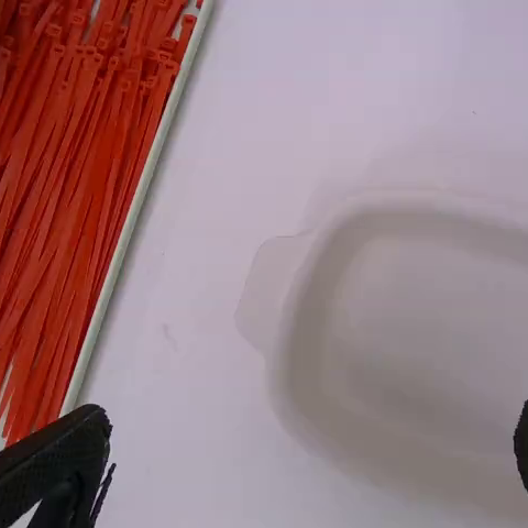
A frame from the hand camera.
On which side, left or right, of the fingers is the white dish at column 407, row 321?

Right, judging by the image.

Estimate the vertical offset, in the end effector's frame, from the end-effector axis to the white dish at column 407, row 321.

Move the gripper 6.1 cm down.

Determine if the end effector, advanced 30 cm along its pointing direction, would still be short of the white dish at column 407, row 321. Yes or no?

no

